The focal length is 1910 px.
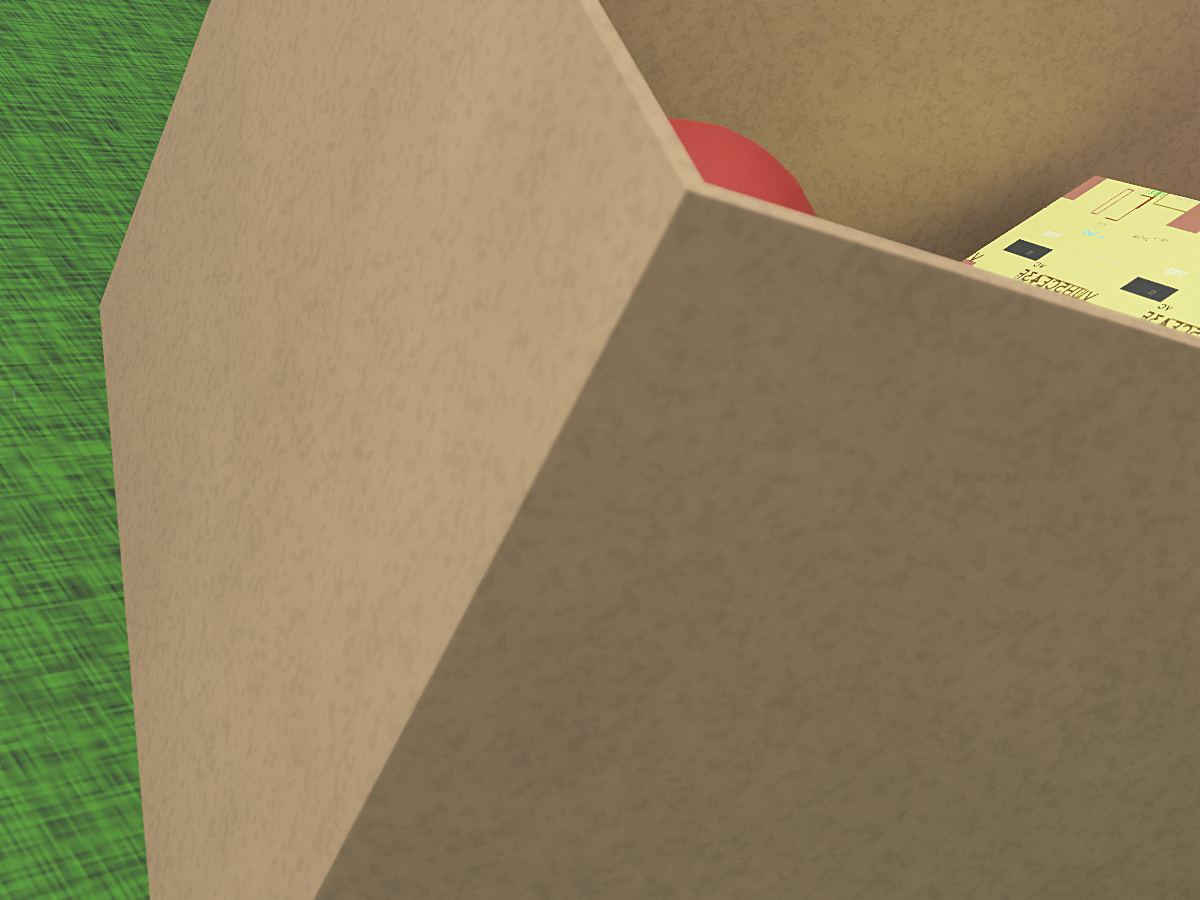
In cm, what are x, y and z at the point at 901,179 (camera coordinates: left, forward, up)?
(-9.9, 63.1, 8.9)

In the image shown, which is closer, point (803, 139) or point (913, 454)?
point (913, 454)

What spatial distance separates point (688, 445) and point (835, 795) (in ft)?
0.30

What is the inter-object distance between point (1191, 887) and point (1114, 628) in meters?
0.09

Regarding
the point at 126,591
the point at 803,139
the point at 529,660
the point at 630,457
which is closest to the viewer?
the point at 630,457

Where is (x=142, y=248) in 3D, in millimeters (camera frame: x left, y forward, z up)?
(132, 552, 58)

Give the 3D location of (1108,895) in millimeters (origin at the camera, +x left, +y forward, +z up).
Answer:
(-102, 384, -89)

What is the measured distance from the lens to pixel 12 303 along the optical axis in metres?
0.57

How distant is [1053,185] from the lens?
64.8 centimetres

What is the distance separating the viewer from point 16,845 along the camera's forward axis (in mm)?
406

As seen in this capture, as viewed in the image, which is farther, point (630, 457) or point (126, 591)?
point (126, 591)

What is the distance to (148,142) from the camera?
691mm

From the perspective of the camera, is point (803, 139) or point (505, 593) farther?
point (803, 139)

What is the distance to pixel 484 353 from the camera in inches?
12.11

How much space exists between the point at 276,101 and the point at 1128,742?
24.3cm

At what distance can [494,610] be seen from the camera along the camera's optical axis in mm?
295

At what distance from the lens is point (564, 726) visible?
1.031ft

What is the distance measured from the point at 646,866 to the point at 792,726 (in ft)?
0.13

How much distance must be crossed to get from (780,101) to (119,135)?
24.4 cm

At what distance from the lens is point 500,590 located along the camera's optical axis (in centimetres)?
29.2

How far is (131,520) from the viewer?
19.51 inches

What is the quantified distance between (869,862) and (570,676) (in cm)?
8.5

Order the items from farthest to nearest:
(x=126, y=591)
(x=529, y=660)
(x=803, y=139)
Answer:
(x=803, y=139) → (x=126, y=591) → (x=529, y=660)
